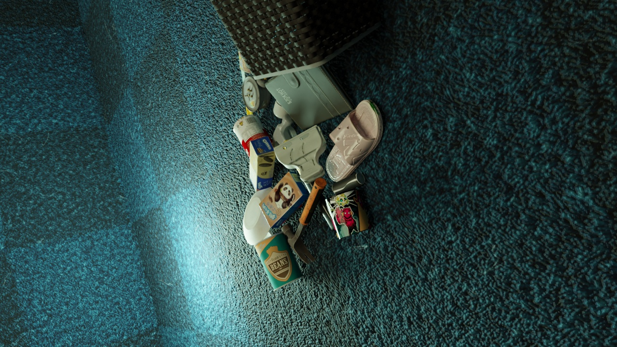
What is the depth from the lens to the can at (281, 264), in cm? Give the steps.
Opposite edges: (268, 237), (288, 283)
Physical size parallel to the image plane ≈ 14.8 cm
Apparent size = sqrt((288 - 268)^2 + (283 - 237)^2) = 50 px
Focal length ≈ 440 px
Distance = focal length * physical size / apparent size = 440 * 14.8 / 50 = 130.2 cm
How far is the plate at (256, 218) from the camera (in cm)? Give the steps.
Opposite edges: (257, 191), (255, 244)
Physical size parallel to the image plane ≈ 16.6 cm
Apparent size = sqrt((257 - 255)^2 + (244 - 191)^2) = 53 px
Distance = focal length * physical size / apparent size = 440 * 16.6 / 53 = 137.8 cm
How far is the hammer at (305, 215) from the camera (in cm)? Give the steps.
Opposite edges: (320, 177), (307, 264)
Physical size parallel to the image plane ≈ 23.1 cm
Apparent size = sqrt((320 - 307)^2 + (264 - 177)^2) = 88 px
Distance = focal length * physical size / apparent size = 440 * 23.1 / 88 = 115.5 cm
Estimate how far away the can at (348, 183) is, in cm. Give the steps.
Opposite edges: (332, 191), (364, 176)
Physical size parallel to the image plane ≈ 8.2 cm
Apparent size = sqrt((364 - 332)^2 + (191 - 176)^2) = 35 px
Distance = focal length * physical size / apparent size = 440 * 8.2 / 35 = 103.1 cm
